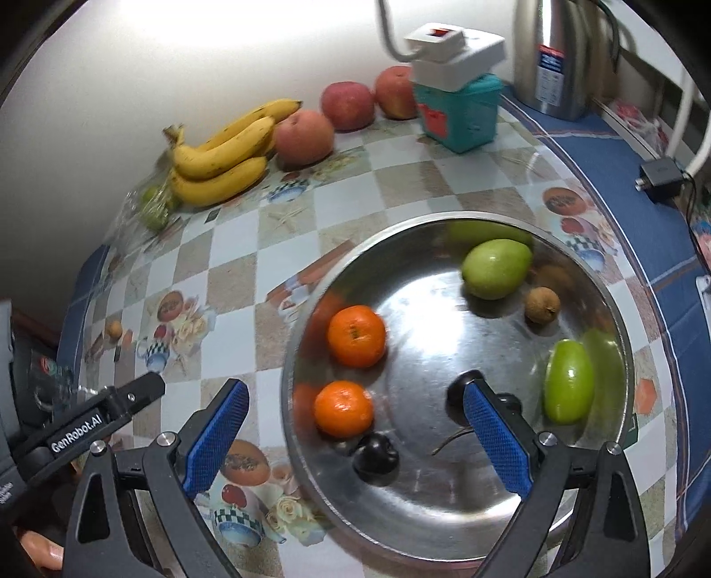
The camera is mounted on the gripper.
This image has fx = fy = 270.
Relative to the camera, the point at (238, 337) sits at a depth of 22.9 centimetres.
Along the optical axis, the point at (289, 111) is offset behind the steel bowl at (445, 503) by 15.2 centimetres.
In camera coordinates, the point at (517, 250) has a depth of 15.8 centimetres.
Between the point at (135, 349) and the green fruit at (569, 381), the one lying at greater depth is the point at (135, 349).
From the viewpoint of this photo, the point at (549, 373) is 13.5 centimetres away.
